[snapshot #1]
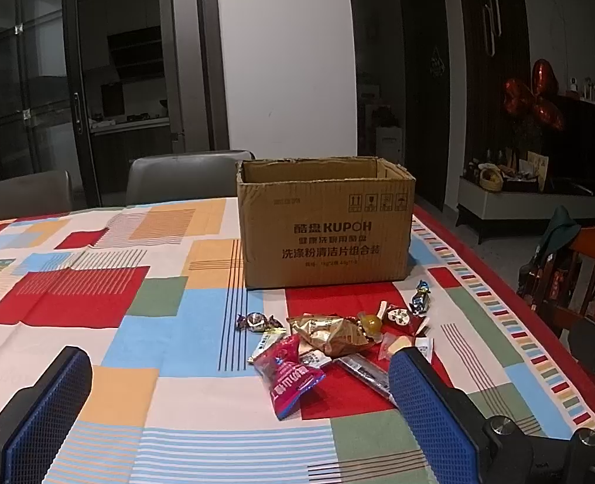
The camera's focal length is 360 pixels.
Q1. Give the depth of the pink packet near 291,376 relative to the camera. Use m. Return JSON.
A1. {"answer_m": 0.31}

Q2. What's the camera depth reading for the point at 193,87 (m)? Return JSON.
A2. {"answer_m": 1.58}

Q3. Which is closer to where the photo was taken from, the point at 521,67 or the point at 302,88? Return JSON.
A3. {"answer": "point at 302,88"}

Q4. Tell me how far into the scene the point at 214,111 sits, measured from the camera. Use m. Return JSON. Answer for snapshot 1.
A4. {"answer_m": 1.51}

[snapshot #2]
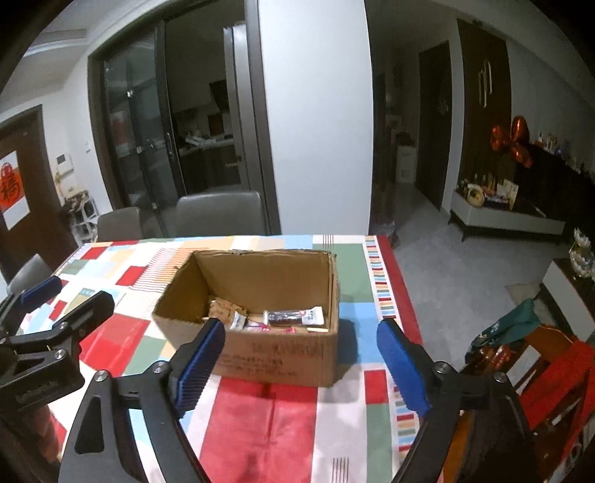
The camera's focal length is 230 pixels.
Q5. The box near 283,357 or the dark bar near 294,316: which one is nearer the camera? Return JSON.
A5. {"answer": "box"}

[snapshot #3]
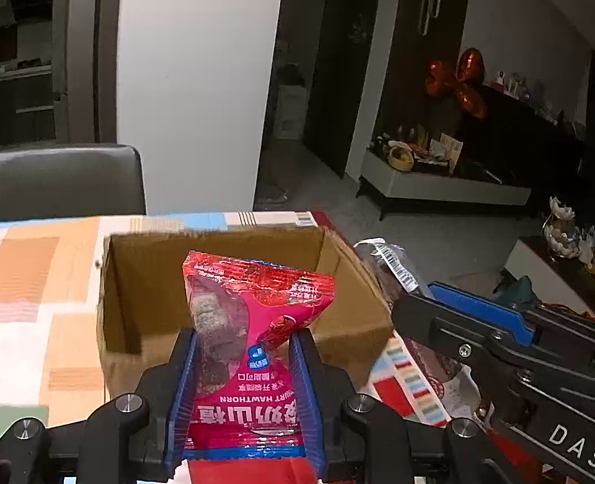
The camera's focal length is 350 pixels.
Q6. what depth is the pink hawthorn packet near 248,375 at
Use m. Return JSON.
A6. {"answer_m": 0.11}

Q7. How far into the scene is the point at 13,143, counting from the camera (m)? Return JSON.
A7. {"answer_m": 2.40}

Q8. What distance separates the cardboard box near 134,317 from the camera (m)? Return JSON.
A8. {"answer_m": 0.35}

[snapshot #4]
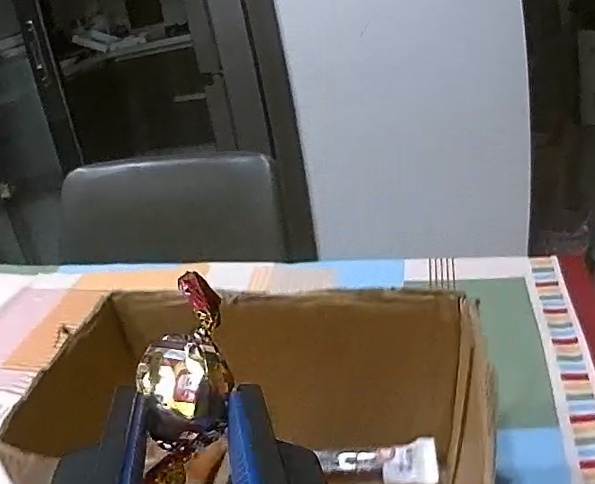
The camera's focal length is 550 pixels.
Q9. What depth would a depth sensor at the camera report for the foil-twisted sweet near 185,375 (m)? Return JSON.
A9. {"answer_m": 0.12}

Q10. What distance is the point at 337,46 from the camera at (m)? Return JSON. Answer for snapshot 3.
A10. {"answer_m": 2.82}

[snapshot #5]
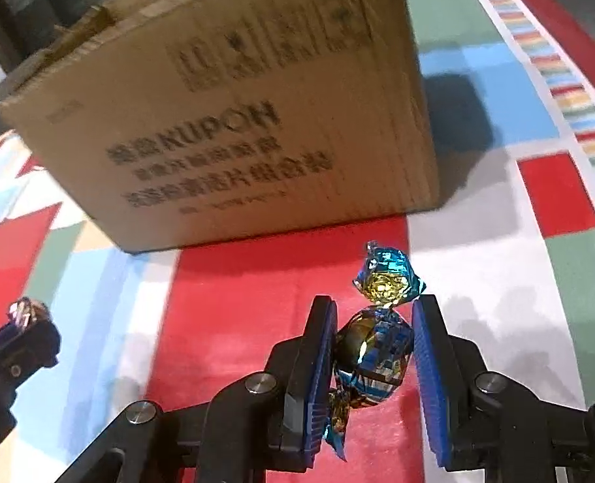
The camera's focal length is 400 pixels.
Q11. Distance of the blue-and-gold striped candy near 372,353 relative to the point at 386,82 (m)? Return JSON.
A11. {"answer_m": 0.11}

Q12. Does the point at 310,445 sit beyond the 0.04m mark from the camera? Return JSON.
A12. {"answer": true}

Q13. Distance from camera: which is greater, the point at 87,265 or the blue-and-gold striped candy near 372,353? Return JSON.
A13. {"answer": "point at 87,265"}

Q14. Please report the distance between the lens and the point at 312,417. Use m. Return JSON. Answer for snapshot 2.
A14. {"answer_m": 0.27}

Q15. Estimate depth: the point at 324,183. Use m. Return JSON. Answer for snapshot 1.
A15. {"answer_m": 0.44}

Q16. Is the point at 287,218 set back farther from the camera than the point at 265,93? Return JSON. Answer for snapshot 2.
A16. {"answer": true}

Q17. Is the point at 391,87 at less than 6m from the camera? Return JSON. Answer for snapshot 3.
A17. {"answer": true}

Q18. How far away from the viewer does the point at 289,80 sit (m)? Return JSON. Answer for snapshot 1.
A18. {"answer_m": 1.49}

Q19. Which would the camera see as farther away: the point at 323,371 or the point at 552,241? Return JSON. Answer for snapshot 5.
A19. {"answer": "point at 552,241"}

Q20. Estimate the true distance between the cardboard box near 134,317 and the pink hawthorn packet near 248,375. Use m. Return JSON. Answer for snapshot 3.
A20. {"answer_m": 0.30}

